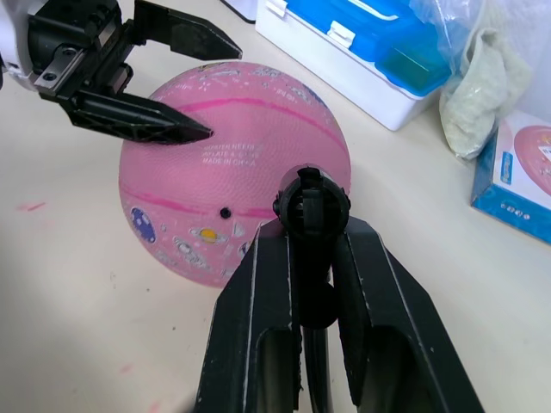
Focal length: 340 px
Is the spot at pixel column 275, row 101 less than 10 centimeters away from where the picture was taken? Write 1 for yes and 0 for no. 0
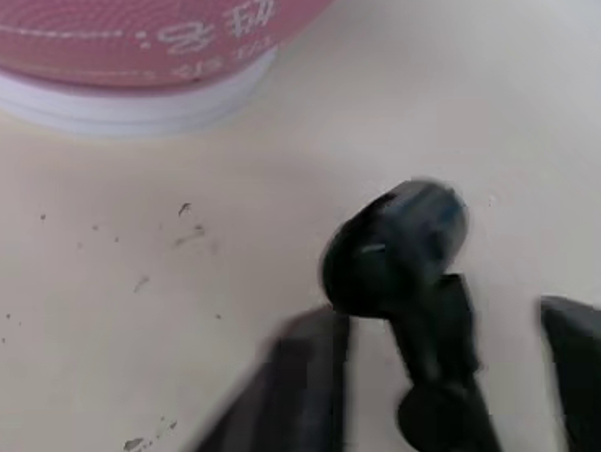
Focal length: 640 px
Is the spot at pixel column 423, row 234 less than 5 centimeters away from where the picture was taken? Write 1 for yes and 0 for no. 0
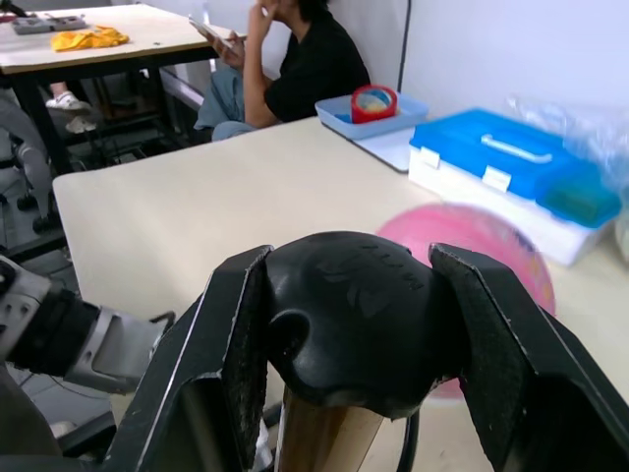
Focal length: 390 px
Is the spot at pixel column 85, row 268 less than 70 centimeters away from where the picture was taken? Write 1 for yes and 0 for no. 1
